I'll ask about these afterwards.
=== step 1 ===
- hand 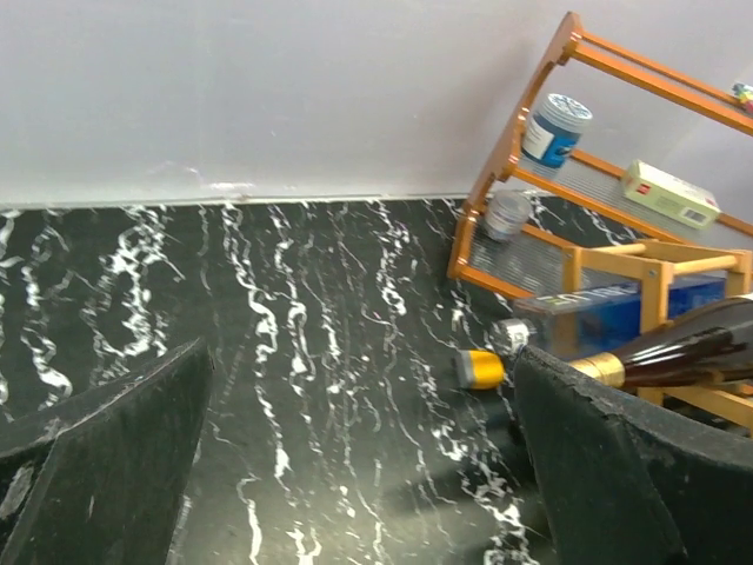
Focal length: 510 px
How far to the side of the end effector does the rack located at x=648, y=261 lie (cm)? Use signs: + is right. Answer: +26.2
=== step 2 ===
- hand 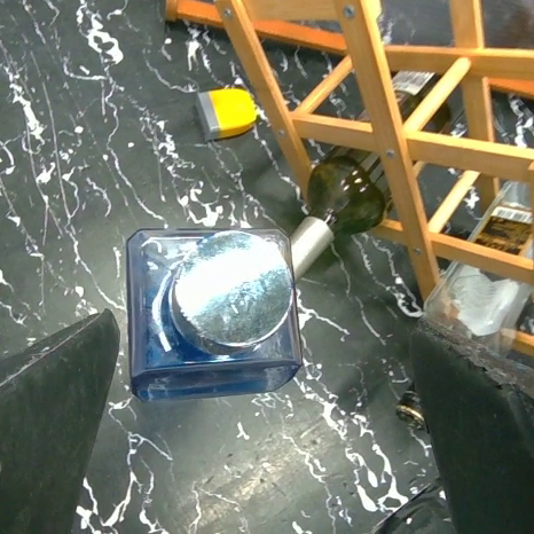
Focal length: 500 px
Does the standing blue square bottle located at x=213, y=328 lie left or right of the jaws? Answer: left
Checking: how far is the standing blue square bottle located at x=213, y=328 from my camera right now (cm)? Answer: 13.4
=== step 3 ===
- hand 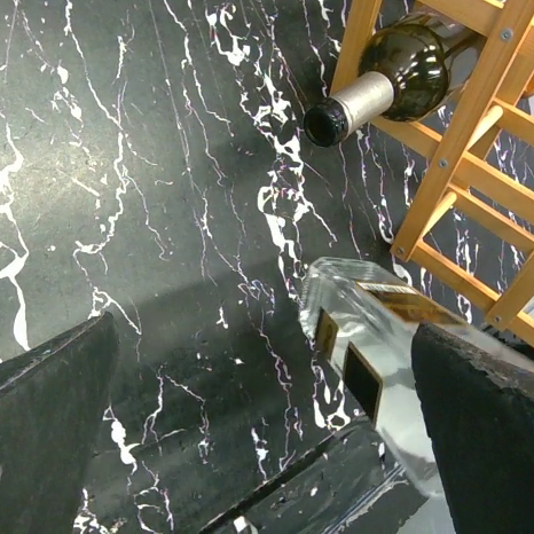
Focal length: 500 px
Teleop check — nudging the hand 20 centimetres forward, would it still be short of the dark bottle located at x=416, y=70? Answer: Yes
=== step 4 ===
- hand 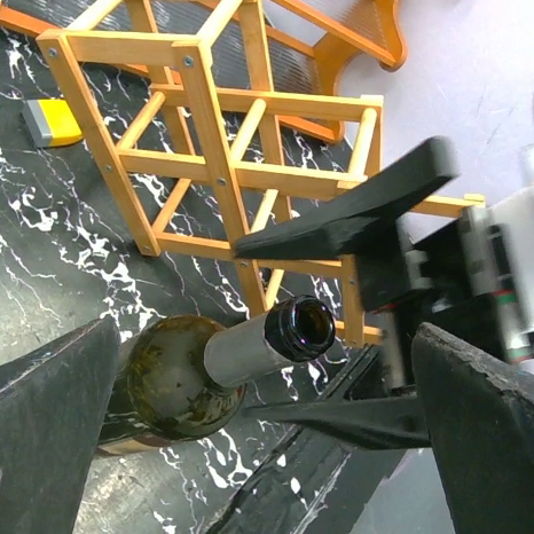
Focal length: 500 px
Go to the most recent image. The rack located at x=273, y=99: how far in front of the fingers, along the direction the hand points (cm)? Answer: 33.4
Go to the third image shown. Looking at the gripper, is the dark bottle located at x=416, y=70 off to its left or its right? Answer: right
